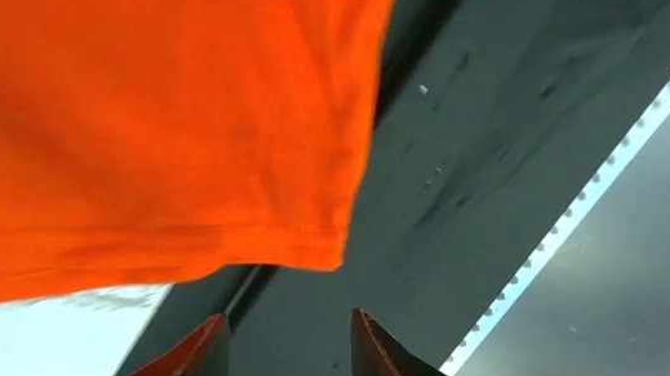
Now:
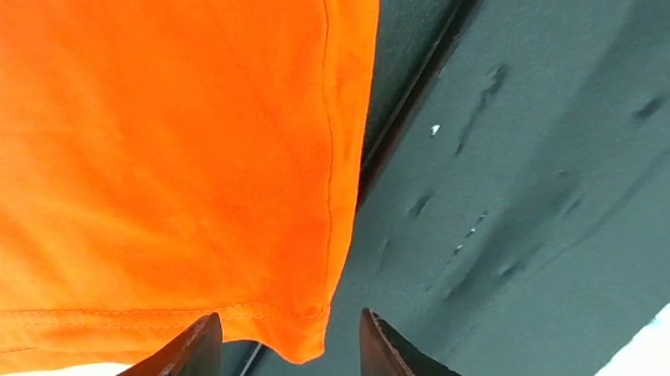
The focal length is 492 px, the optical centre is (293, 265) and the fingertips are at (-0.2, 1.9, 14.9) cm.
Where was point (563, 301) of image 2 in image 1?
[491, 227]
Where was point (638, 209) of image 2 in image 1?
[538, 160]
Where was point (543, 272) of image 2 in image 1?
[481, 204]
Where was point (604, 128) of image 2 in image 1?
[523, 102]
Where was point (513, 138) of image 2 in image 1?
[470, 103]
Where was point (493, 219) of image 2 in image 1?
[452, 162]
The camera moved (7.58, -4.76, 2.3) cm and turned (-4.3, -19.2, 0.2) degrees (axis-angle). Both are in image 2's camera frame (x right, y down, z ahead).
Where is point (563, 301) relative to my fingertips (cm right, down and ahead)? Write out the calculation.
Same point in image 1: (491, 227)
Lens distortion: small
With the camera's turn undone = (491, 227) rotated by (4.3, 19.2, -0.2) degrees = (726, 175)
Shift in x = 726 - 563 = 163 px
Pixels from centre = 726 - 293 = 433 px
Depth = (focal length * move right - pixels from centre * move ahead) / shift = (492 * 7.58 - 433 * 2.3) / 163 = (3729.36 - 995.9) / 163 = 2733.46 / 163 = 16.8 cm
Right of the camera = (x - centre x) * depth / focal length = (563 - 293) * 16.8 / 492 = 9.2 cm
Down from the camera = (y - centre y) * depth / focal length = (301 - 265) * 16.8 / 492 = 1.2 cm
Offset = (right, down, depth) - fingertips = (9.2, 1.2, 16.8) - (-0.2, 1.9, 14.9) = (9.4, -0.7, 1.9) cm
Is that point where the fingertips would close? no
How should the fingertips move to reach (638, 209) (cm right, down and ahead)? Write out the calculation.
Same point in image 1: (538, 160)
Lens distortion: small
With the camera's turn undone = (538, 160) rotated by (4.3, 19.2, -0.2) degrees = (806, 83)
Shift in x = 806 - 638 = 168 px
Pixels from centre = 806 - 293 = 513 px
Depth = (focal length * move right - pixels from centre * move ahead) / shift = (492 * 7.58 - 513 * 2.3) / 168 = (3729.36 - 1179.9) / 168 = 2549.46 / 168 = 15.2 cm
Right of the camera ~ 10.8 cm
Down from the camera ~ -1.8 cm
Offset = (right, down, depth) - fingertips = (10.8, -1.8, 15.2) - (-0.2, 1.9, 14.9) = (11.0, -3.7, 0.3) cm
Is that point where the fingertips would close? no
